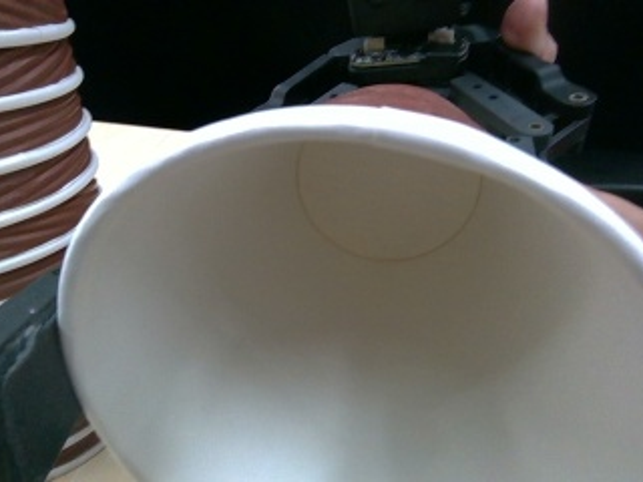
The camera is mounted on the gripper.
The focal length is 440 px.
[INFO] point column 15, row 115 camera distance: 10.9 centimeters
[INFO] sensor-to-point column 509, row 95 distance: 17.0 centimeters
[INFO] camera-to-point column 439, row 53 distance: 17.8 centimeters
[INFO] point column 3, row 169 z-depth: 10.8 centimeters
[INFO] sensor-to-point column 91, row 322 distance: 6.2 centimeters
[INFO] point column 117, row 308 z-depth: 6.5 centimeters
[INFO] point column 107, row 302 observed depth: 6.3 centimeters
